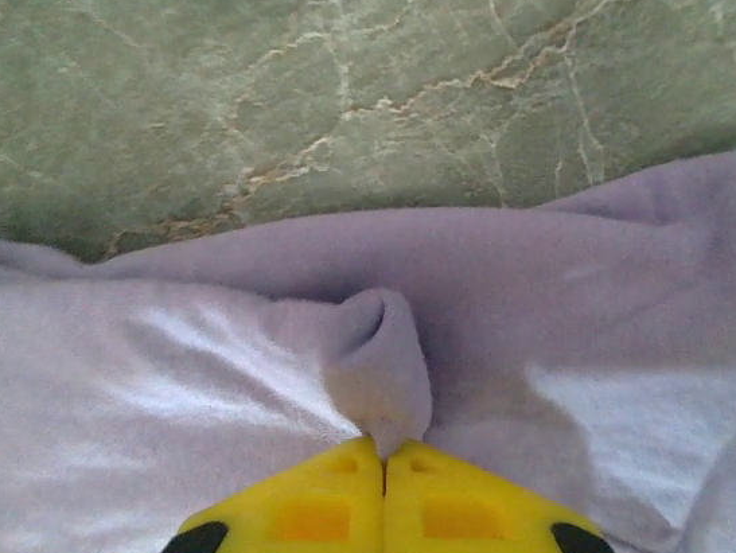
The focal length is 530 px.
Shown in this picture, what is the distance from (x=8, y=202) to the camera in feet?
0.44

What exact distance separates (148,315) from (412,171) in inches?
2.57

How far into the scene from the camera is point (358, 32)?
9.2 centimetres

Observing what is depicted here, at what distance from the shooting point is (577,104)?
0.09 meters

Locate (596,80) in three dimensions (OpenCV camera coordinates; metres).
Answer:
(0.037, -0.032, 0.082)

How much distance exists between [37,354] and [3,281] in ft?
0.06

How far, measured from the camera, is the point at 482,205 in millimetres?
96

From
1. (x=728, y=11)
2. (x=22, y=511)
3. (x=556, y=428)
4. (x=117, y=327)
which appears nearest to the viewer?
(x=728, y=11)

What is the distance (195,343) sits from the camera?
0.379 ft

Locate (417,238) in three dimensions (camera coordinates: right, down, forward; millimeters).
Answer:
(9, -7, 98)

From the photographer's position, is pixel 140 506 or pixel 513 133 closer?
pixel 513 133

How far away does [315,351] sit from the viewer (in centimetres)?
10.3

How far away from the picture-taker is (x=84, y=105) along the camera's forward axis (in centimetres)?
11.7

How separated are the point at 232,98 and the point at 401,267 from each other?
48 millimetres

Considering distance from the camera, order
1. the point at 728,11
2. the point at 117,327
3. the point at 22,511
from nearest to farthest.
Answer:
the point at 728,11
the point at 117,327
the point at 22,511

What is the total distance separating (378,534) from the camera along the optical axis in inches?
2.43

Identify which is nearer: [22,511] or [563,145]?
[563,145]

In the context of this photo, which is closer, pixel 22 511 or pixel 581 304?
pixel 581 304

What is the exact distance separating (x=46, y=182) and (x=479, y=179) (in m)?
0.10

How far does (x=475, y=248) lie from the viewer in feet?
0.31

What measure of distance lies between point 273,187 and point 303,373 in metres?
0.04

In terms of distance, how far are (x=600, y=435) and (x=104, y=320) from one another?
10.7 centimetres

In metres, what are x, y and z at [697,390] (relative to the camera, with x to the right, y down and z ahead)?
(0.056, 0.020, 0.087)
